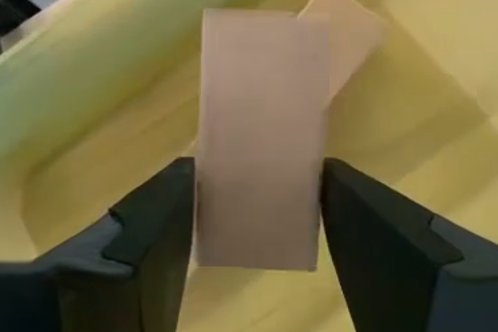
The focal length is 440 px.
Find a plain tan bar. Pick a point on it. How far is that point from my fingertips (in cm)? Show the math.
Where the fingertips would meet: pixel (265, 180), depth ≈ 11.0 cm
Plain tan bar: pixel (255, 154), depth ≈ 10.2 cm
Ahead = object depth - fingertip depth = 10.2 - 11.0 = -0.8 cm
Right of the fingertips ≈ -0.3 cm
Down from the fingertips ≈ -0.7 cm
Total distance = sqrt(ahead^2 + right^2 + down^2) = sqrt((-0.8)^2 + (-0.3)^2 + (-0.7)^2) = 1.1 cm
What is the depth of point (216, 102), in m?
0.10
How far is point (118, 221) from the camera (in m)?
0.07
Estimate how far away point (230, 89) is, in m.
0.10
